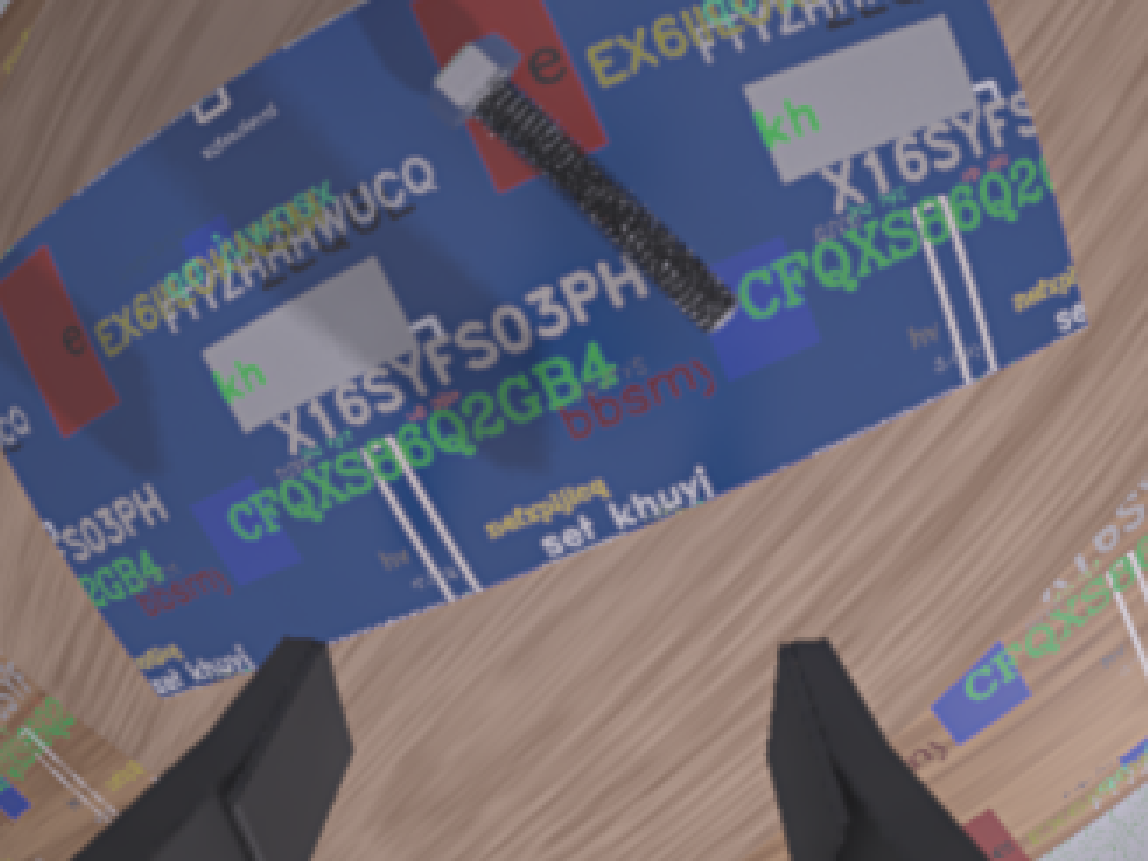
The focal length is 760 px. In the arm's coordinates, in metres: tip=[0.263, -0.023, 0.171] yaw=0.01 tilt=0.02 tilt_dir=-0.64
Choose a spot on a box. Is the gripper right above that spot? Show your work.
Box: at (460, 330)
Spot straight below the gripper: (575, 443)
Error right in the picture ≈ -0.015 m
Error up in the picture ≈ 0.047 m
Picture right, in the arm's axes = (cos(yaw), sin(yaw)) = (cos(0.01), sin(0.01)) = (1.000, 0.010)
Picture up, in the arm's axes = (-sin(yaw), cos(yaw)) = (-0.010, 1.000)
Move = error right × picture right + error up × picture up = -0.015 × (1.000, 0.010) + 0.047 × (-0.010, 1.000) = (-0.015, 0.047) m
Target = tip + move = (0.263, -0.023) + (-0.015, 0.047) = (0.248, 0.024) m
Length of the move = √((-0.015)² + 0.047²) = 0.049 m
Lined up (within 0.02 m)? 0.049 ≥ 0.02, so no
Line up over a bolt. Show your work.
Bolt: at (558, 155)
Spot straight below the gripper: (575, 443)
Error right in the picture ≈ 0.003 m
Error up in the picture ≈ 0.073 m
Picture right, in the arm's axes = (cos(yaw), sin(yaw)) = (cos(0.01), sin(0.01)) = (1.000, 0.010)
Picture up, in the arm's axes = (-sin(yaw), cos(yaw)) = (-0.010, 1.000)
Move = error right × picture right + error up × picture up = 0.003 × (1.000, 0.010) + 0.073 × (-0.010, 1.000) = (0.002, 0.073) m
Target = tip + move = (0.263, -0.023) + (0.002, 0.073) = (0.265, 0.050) m
Length of the move = √(0.002² + 0.073²) = 0.073 m
Lined up already (within 0.02 m)? 0.073 ≥ 0.02, so no
